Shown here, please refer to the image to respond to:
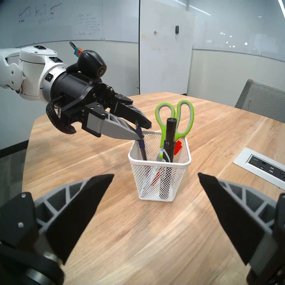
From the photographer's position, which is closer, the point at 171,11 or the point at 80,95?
the point at 80,95

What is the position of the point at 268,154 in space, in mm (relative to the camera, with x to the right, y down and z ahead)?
(411, 41, 383)

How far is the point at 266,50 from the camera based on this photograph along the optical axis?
154.1cm

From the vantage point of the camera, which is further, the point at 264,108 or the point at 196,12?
the point at 196,12

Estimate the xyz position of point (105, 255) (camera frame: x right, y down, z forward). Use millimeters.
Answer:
(-57, 167, 189)

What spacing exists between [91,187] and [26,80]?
0.887ft

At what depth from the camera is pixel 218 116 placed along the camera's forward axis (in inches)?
26.12

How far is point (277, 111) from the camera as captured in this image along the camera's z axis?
28.71 inches

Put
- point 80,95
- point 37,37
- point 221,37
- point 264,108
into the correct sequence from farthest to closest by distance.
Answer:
point 221,37, point 37,37, point 264,108, point 80,95

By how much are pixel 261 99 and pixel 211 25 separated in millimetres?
2166

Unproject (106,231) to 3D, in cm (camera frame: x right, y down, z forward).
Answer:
(-6.1, 14.6, 22.1)

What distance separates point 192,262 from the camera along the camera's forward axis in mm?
173

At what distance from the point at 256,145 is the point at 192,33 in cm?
273.5

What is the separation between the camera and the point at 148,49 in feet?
6.31

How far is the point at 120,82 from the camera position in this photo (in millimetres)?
2127

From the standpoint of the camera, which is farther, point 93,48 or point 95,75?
point 93,48

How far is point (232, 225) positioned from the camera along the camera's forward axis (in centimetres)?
6.5

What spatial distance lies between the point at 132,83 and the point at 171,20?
118.3 cm

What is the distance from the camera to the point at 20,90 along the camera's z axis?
238mm

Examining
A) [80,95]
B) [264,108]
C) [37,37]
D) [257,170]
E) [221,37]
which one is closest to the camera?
[80,95]

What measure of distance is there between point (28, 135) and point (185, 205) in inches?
83.17

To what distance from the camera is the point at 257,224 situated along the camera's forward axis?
0.156 ft

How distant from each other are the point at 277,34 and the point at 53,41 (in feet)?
9.78
